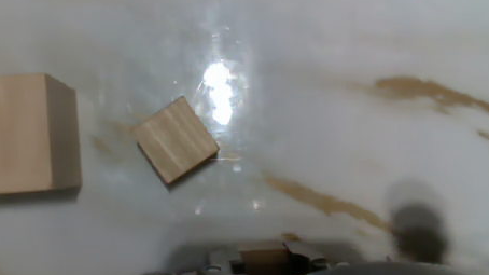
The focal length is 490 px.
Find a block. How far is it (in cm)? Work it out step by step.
Pixel: (8, 143)
Edges: (2, 77), (9, 192)
Size in pixels = sqrt((9 - 2)^2 + (192 - 77)^2) = 115 px
Physical size: about 4.8 cm
Depth = focal length * physical size / size in pixels = 490 * 4.8 / 115 = 20.5 cm
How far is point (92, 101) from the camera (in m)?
0.25
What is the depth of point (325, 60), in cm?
24.7
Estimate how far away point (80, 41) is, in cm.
25.2
